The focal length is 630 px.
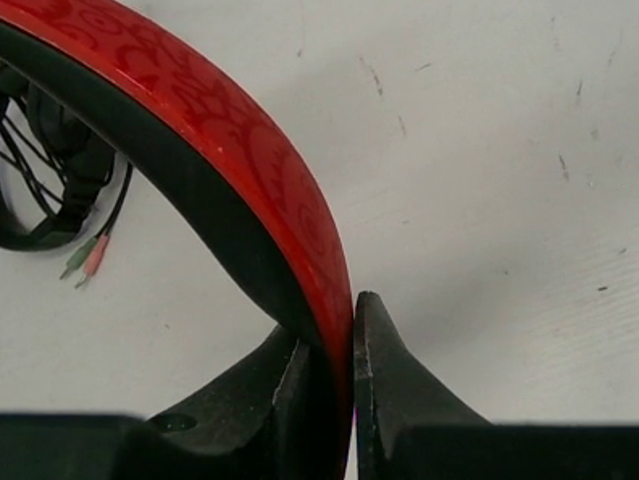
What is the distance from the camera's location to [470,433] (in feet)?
0.131

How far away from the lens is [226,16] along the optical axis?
489 mm

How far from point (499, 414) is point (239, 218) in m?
0.273

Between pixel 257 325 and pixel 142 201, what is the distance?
149 mm

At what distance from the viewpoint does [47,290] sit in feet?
1.756

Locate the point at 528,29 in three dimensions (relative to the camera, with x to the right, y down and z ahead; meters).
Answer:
(0.123, -0.123, 0.362)

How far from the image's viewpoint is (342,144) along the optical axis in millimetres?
414

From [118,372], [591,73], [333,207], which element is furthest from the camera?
[118,372]

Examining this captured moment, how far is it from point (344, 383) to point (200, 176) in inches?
1.78

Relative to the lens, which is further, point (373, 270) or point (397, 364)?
point (373, 270)

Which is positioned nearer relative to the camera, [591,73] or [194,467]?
[194,467]

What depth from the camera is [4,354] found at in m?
0.549

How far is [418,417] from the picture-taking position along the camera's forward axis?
0.276ft

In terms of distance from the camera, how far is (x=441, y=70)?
0.387 m

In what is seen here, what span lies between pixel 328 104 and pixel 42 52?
1.113 ft

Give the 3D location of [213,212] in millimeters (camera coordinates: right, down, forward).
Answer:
(-17, -4, 102)

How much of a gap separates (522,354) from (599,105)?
0.465ft

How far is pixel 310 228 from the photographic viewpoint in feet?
0.358

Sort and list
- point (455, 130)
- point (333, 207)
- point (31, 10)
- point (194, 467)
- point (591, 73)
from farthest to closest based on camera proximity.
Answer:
point (333, 207) → point (455, 130) → point (591, 73) → point (31, 10) → point (194, 467)

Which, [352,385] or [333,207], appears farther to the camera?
[333,207]

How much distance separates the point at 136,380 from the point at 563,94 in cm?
34.9

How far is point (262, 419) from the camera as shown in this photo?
0.081 metres

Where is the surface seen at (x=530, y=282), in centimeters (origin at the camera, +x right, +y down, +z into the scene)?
(11.5, 2.3, 33.6)
